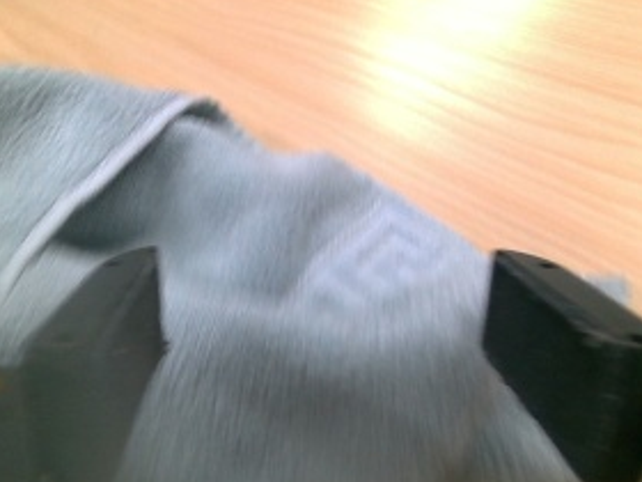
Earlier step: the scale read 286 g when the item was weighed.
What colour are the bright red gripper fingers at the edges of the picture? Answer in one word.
Black

From this vantage point, how far off is the spot at 386,285? Report lengths in centimetres. Format: JSON
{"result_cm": 18.1}

how much deeper in the frame is the spot at 462,24 than the spot at 122,400
Report lengths in centimetres. Format: JSON
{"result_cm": 22.8}

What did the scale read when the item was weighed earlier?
The scale read 286 g.

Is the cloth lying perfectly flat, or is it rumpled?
Rumpled, with a raised fold

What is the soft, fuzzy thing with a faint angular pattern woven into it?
It is a grey-blue cloth that looks like a towel.

The spot at 491,336 and the wooden table at 436,44: which of them is farther from the lens? Format: JSON
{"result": "wooden table at 436,44"}

Camera-to-spot at 457,308 range? Report lengths in centimetres. Format: JSON
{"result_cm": 16.9}

